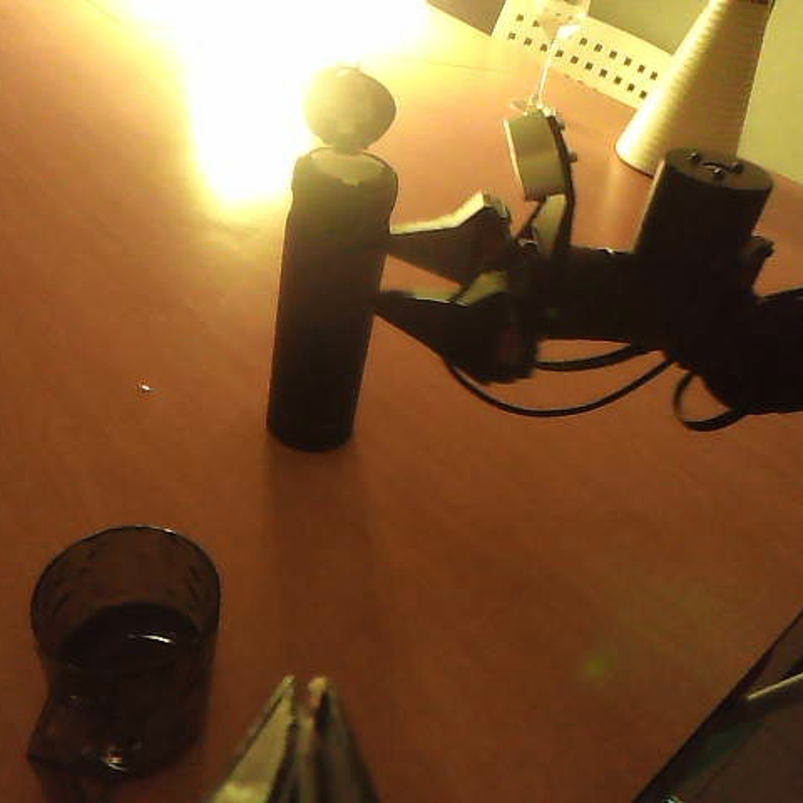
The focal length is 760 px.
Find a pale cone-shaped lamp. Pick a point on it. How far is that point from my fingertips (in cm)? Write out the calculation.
Where the fingertips would meet: at (302, 707), depth ≈ 9.5 cm
Pale cone-shaped lamp: at (695, 109), depth ≈ 102.3 cm
Forward = object depth − fingertip depth = 102.3 − 9.5 = 92.8 cm
Right of the fingertips ≈ 43.5 cm
Down from the fingertips ≈ -43.2 cm
Distance = √(forward² + right² + down²) = √(92.8² + 43.5² + (-43.2)²) = 111.2 cm
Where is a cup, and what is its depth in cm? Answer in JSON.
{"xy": [122, 611], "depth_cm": 38.5}
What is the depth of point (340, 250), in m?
0.45
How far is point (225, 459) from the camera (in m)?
0.53
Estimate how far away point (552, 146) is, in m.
0.41
